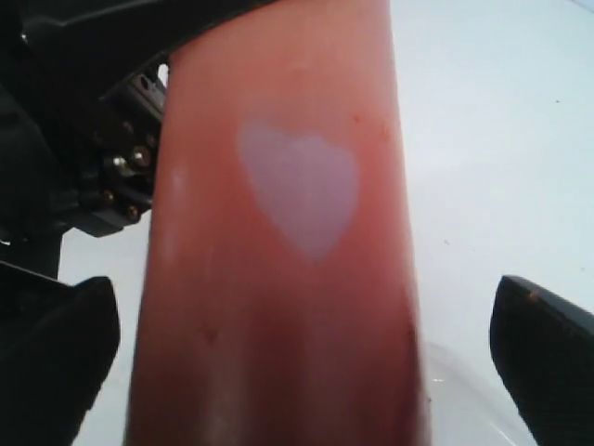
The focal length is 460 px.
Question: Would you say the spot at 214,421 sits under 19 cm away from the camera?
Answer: yes

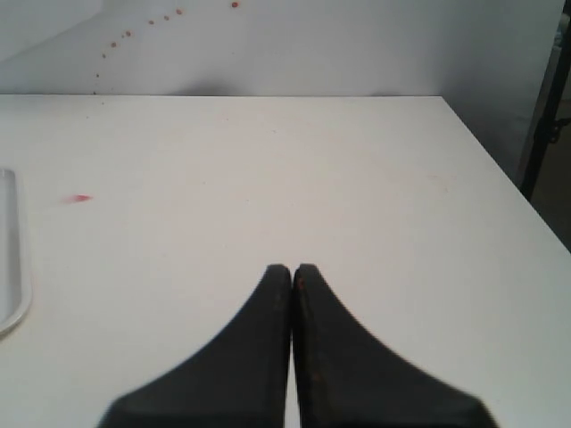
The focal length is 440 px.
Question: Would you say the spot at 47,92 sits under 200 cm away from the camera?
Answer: yes

